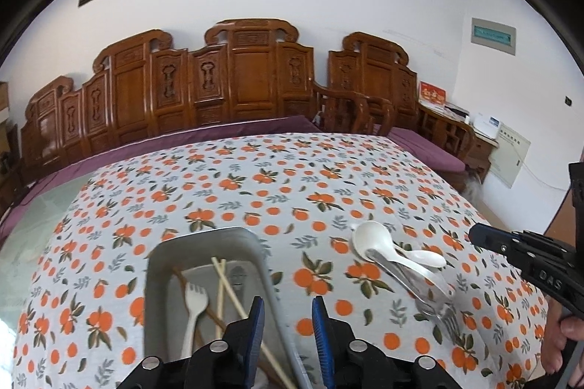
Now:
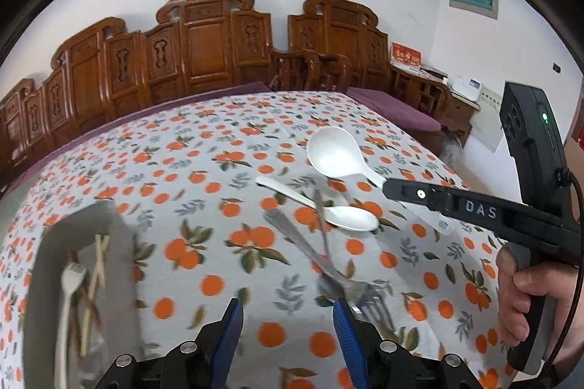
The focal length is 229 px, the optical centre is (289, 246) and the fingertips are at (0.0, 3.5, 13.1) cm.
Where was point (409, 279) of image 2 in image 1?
[463, 302]
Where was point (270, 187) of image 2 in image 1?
[365, 230]
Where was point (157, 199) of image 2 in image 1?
[267, 230]
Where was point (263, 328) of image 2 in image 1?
[386, 337]
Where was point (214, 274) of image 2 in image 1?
[343, 299]
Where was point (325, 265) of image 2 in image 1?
[416, 292]
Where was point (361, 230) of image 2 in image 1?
[435, 268]
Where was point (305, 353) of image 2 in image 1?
[413, 351]
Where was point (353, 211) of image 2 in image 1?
[427, 253]
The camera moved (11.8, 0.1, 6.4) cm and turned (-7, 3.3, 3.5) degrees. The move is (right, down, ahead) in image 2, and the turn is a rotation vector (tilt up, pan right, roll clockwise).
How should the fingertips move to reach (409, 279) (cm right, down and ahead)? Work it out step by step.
In image 1: (463, 302)
Lens distortion: too large to triangulate
Depth: about 20.5 cm
Right of the camera: about 12.0 cm
Down from the camera: about 3.3 cm
From the fingertips = (right, down, depth) - fingertips = (12.0, 3.3, 20.5) - (0.0, 3.5, 13.1) = (12.0, -0.2, 7.4) cm
Between the fingers? no
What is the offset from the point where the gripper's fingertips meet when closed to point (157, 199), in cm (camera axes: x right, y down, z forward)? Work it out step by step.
In image 1: (267, 230)
Lens distortion: too large to triangulate
Depth: about 25.5 cm
Right of the camera: about -16.9 cm
Down from the camera: about -6.0 cm
From the fingertips = (right, down, depth) - fingertips = (-16.9, -6.0, 25.5) - (0.0, 3.5, 13.1) = (-16.9, -9.5, 12.4) cm
Between the fingers? no
